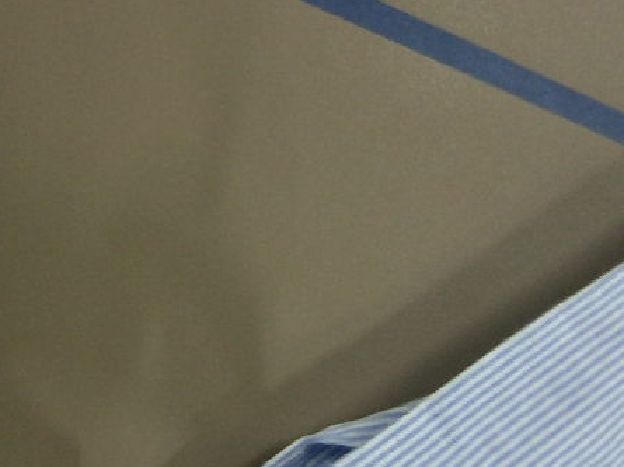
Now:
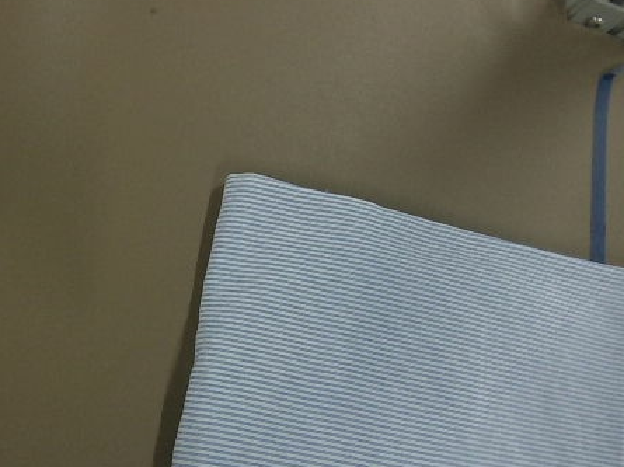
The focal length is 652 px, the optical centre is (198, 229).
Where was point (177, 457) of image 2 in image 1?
out of view
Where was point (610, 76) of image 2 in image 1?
out of view
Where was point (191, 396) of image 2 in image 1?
out of view
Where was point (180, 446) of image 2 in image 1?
out of view
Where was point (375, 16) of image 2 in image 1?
out of view
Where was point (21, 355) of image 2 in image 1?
out of view
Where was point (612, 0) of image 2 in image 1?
out of view
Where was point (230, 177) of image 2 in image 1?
out of view
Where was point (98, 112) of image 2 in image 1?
out of view
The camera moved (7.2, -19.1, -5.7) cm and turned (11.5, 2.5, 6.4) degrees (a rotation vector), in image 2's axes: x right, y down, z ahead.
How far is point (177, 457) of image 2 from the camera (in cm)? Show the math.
Match in image 1: out of view, so can't triangulate
Depth by eye ≈ 28.1 cm
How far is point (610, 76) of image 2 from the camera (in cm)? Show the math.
Match in image 1: out of view, so can't triangulate
Depth by eye ≈ 40.5 cm
